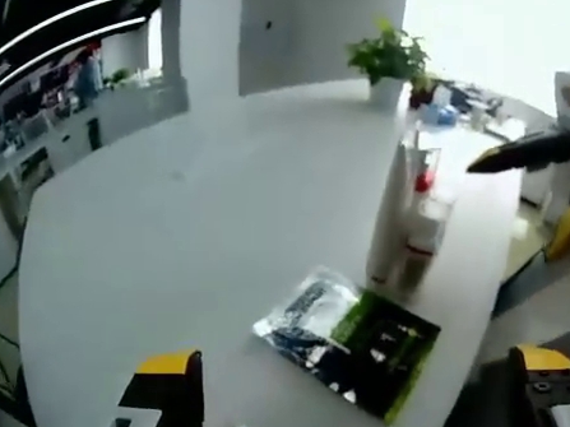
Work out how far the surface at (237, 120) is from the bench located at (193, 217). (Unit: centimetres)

53

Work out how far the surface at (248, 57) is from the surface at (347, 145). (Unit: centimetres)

273

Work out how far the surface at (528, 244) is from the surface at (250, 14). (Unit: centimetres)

335

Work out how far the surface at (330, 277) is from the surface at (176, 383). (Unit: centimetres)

25

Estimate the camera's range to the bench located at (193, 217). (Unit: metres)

0.42

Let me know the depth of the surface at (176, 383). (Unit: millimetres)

77

